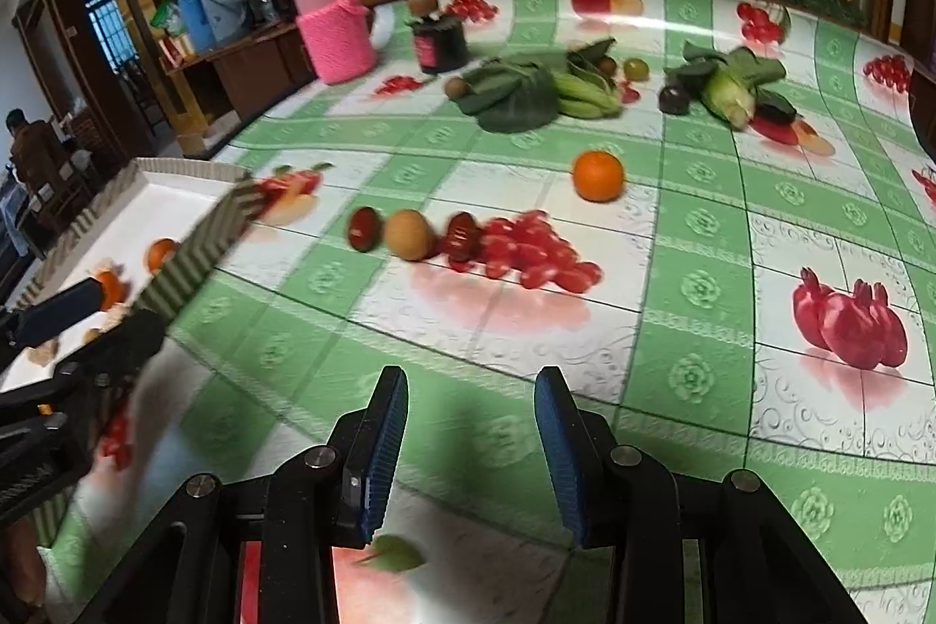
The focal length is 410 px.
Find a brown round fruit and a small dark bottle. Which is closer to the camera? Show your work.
Brown round fruit: at (363, 228), depth ~ 22.5 cm
Small dark bottle: at (440, 46), depth ~ 38.0 cm
Compare the depths: 22.5 < 38.0
Closer to the camera: brown round fruit
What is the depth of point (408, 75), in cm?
41.9
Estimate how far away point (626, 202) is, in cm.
22.2
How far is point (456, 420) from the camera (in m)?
0.157
